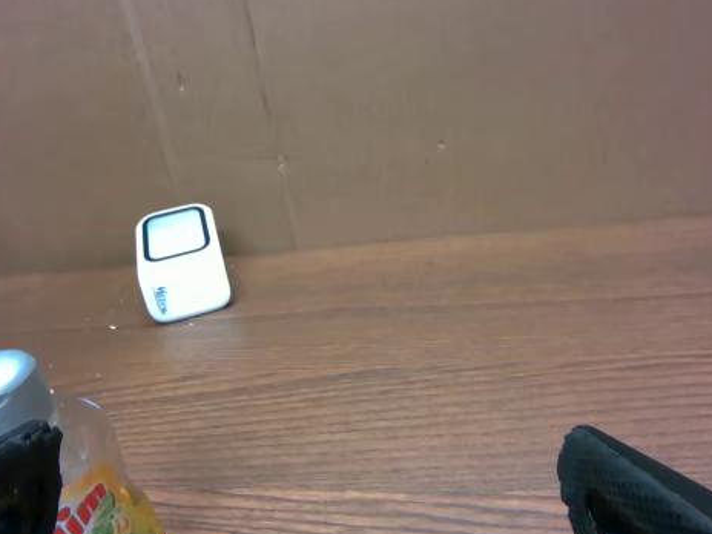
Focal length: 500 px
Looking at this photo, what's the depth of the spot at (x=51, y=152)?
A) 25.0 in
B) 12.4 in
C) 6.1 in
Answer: A
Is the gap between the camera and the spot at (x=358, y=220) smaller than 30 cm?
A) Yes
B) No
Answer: B
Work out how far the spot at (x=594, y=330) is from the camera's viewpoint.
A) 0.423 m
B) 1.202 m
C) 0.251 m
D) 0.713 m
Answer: A
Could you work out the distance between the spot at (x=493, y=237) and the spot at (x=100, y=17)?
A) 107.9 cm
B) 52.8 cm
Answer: B
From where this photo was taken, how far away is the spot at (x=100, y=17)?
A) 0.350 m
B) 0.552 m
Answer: B
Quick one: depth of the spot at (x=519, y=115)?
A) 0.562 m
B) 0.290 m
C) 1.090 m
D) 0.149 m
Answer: A
